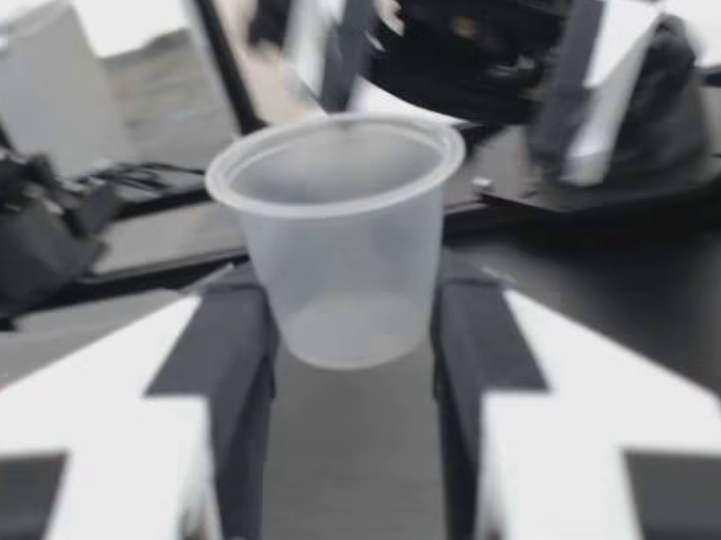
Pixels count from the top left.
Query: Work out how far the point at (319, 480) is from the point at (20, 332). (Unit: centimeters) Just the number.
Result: 39.0
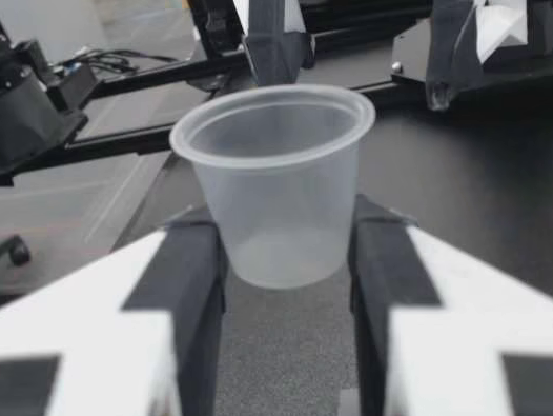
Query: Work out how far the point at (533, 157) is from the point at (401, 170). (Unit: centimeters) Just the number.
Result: 9.4
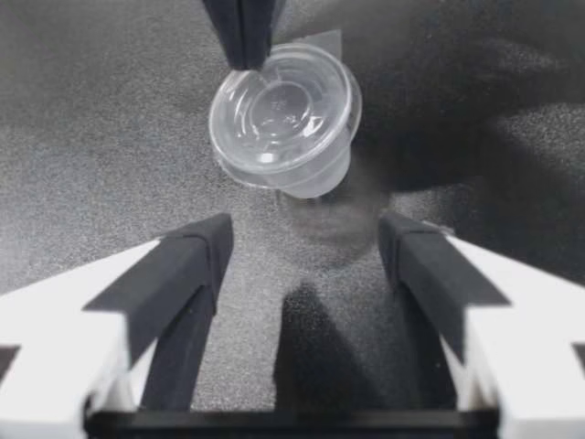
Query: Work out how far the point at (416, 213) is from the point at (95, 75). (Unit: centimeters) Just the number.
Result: 14.9
